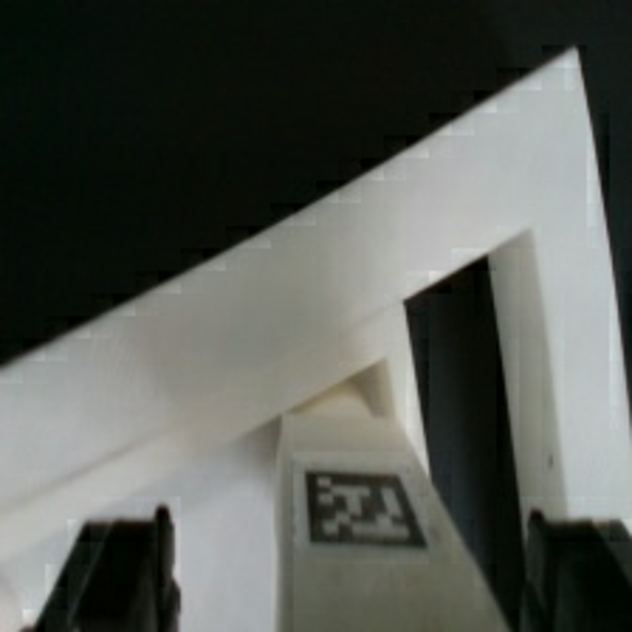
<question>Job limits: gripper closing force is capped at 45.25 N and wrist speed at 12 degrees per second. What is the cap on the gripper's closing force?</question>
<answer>45.25 N</answer>
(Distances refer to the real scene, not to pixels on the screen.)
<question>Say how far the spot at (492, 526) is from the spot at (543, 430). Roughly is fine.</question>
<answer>About 3 cm.</answer>
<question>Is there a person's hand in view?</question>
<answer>No</answer>
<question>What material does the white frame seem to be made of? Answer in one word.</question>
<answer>Plastic</answer>
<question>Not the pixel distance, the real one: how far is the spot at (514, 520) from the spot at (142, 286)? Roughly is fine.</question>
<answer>About 13 cm.</answer>
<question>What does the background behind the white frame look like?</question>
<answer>A plain, very dark surface</answer>
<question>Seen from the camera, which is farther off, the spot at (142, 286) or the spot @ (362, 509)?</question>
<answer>The spot at (142, 286).</answer>
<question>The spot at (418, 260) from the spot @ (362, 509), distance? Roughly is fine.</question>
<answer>About 4 cm.</answer>
